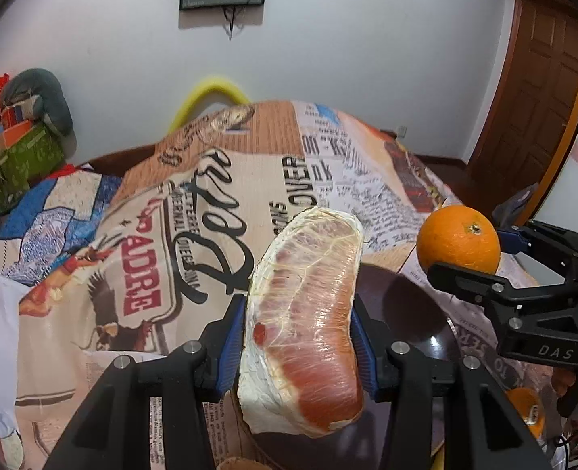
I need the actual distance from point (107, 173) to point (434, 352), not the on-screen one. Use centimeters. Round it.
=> 92 cm
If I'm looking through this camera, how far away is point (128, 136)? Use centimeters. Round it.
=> 111 cm
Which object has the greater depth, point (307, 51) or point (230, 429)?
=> Point (307, 51)
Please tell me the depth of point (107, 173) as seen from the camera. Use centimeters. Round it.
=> 64 cm
